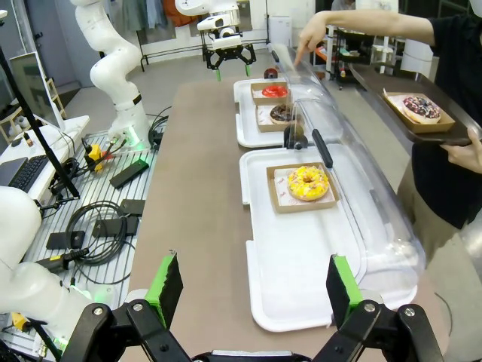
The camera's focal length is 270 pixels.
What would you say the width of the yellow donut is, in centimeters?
~9.1 centimeters
